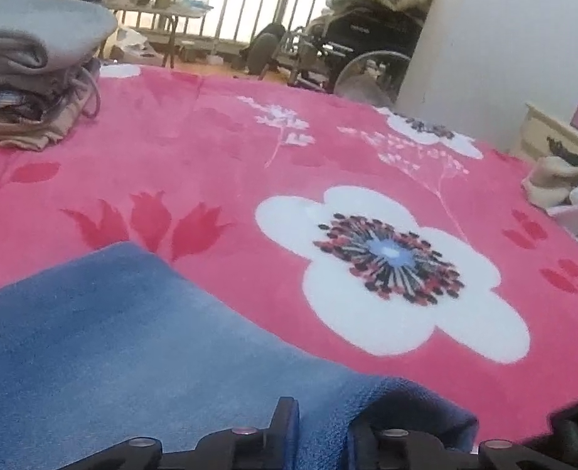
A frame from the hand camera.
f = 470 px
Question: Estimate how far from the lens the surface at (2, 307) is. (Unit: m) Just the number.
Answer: 0.181

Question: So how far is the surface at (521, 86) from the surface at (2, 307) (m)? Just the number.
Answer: 1.879

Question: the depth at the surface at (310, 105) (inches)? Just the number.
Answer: 29.2

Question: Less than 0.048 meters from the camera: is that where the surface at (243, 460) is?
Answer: Nope

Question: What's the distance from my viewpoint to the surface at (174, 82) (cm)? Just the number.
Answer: 69.9

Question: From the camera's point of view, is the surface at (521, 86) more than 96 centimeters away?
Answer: Yep

